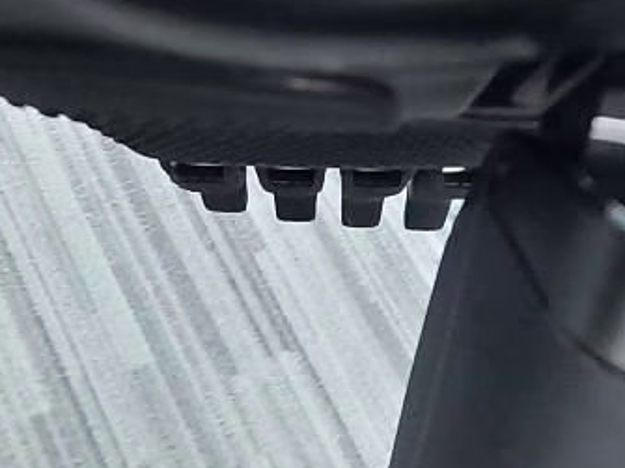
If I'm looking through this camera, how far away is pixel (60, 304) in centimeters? 61.9
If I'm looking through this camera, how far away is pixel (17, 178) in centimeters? 66.6
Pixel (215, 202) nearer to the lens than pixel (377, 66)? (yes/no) No
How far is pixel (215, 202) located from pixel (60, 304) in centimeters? 54.7
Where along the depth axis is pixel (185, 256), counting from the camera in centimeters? 68.7
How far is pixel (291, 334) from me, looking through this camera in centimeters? 68.3
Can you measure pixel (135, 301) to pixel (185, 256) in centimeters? 8.1
